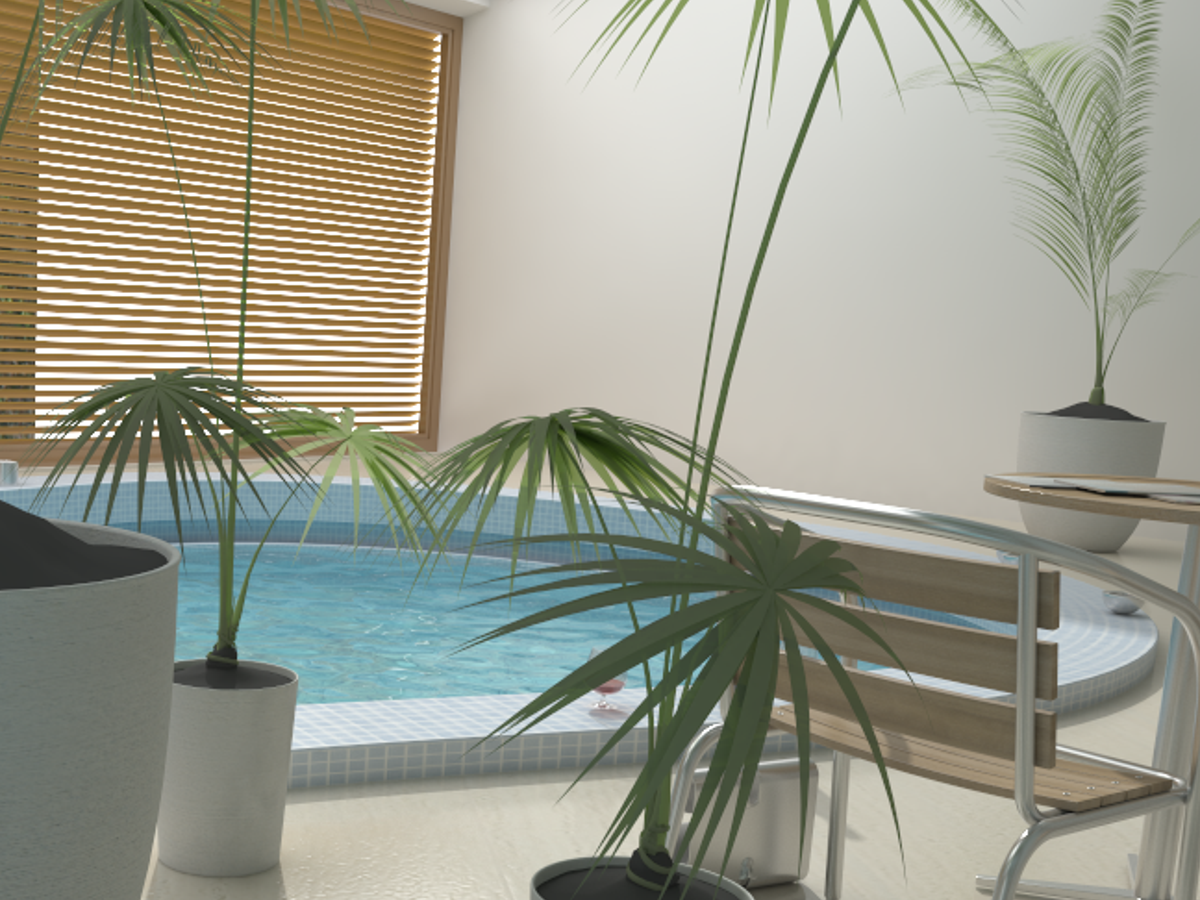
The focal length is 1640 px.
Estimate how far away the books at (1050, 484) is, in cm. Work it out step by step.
Edge pixels: (996, 478), (1110, 485)
Actual size ≈ 19.1 cm
Size in pixels = sqrt((1110 - 996)^2 + (485 - 478)^2) = 114 px
Distance = focal length * actual size / size in pixels = 1640 * 19.1 / 114 = 274.8 cm
